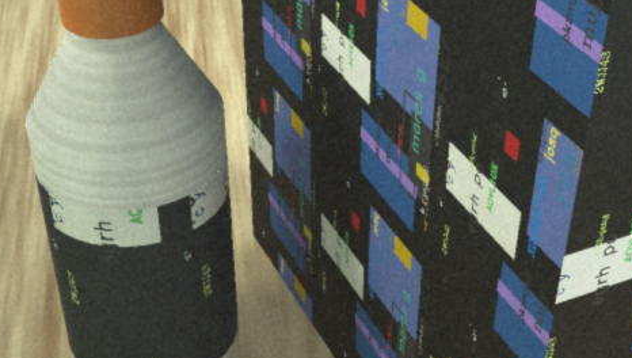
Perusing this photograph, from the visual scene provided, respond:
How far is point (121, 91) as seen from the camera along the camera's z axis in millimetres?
314

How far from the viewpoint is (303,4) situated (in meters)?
0.342

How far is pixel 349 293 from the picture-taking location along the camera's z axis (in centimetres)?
36.9

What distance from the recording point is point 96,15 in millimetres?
305

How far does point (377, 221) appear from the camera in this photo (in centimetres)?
33.0

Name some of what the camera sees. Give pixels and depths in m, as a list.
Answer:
- bottle (134, 194): 0.322 m

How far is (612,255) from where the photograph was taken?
9.68 inches

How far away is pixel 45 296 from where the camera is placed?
16.92 inches
